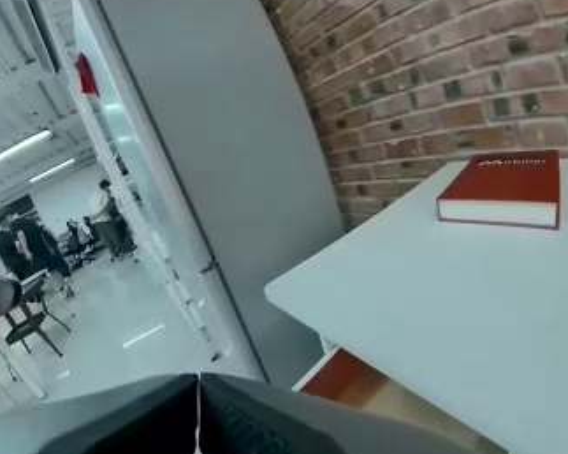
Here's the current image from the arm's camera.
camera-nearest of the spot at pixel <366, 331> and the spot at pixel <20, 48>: spot at pixel <366, 331>
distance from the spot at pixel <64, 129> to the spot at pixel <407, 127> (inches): 172
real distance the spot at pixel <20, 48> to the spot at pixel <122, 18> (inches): 101
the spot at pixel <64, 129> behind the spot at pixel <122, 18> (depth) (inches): 97
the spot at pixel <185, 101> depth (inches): 25
